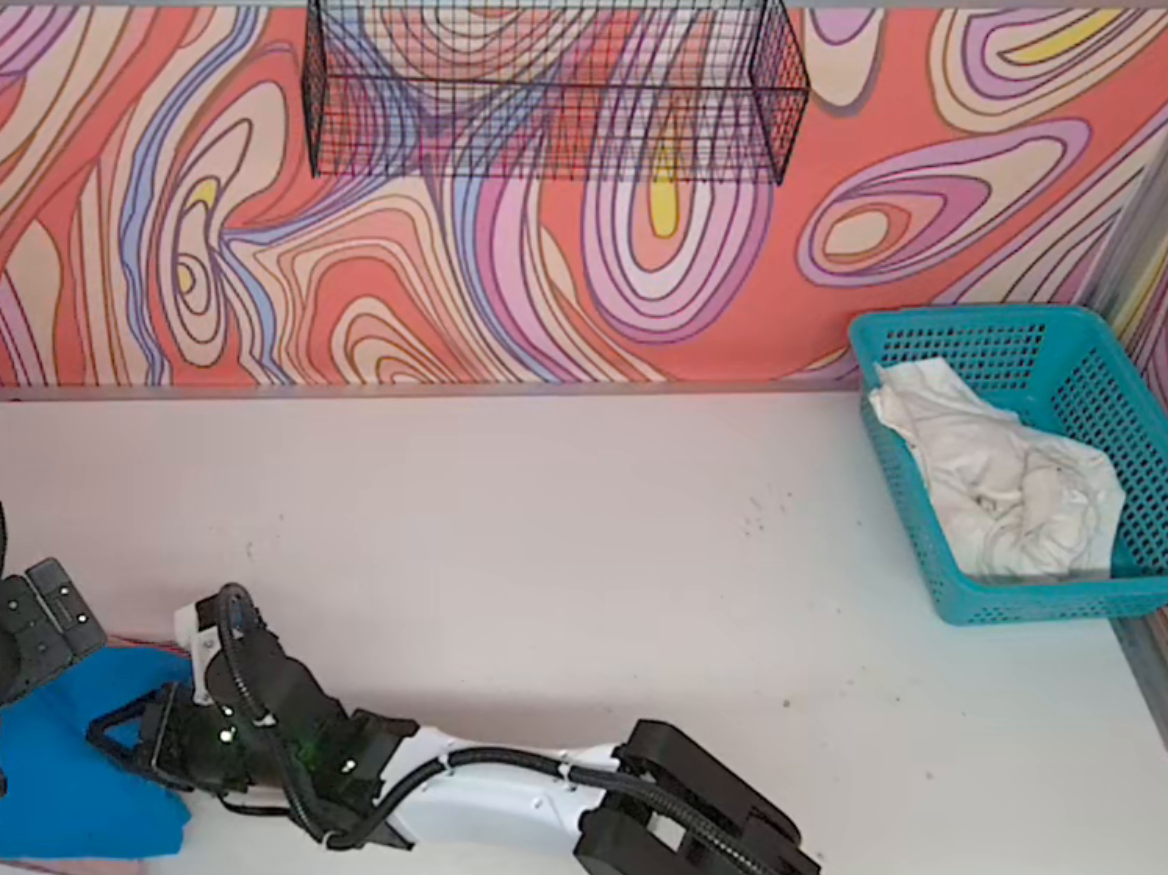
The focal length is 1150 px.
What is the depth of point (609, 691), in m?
0.995
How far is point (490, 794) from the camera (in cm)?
67.9
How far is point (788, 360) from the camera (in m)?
1.269
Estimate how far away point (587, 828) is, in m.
0.610
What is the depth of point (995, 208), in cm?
112.8
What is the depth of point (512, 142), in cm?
107.7
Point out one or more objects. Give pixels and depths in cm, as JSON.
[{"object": "teal plastic basket", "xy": [1064, 371], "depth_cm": 119.5}, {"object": "white crumpled t shirt", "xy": [1017, 497], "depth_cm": 109.3}]
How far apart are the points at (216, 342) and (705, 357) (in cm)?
53.4
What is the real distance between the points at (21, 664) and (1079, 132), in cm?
102.1
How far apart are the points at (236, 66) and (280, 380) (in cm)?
36.5
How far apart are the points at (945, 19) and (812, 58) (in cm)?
11.1
